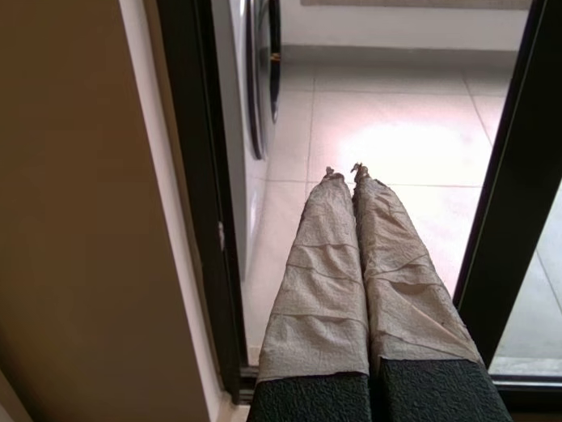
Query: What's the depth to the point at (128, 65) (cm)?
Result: 41.7 centimetres
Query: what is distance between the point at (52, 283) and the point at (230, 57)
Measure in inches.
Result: 16.0 inches
